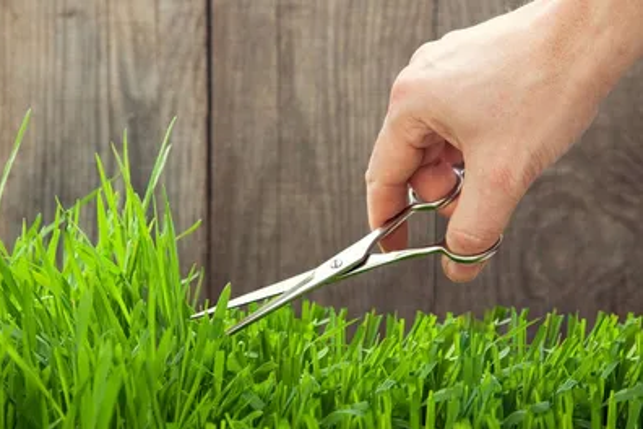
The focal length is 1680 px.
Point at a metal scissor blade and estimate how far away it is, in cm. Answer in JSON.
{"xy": [314, 280], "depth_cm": 86.3}
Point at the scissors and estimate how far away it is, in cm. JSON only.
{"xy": [354, 262], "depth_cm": 86.5}
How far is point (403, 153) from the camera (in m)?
0.86
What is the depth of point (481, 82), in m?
0.82
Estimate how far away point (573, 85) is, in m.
0.82
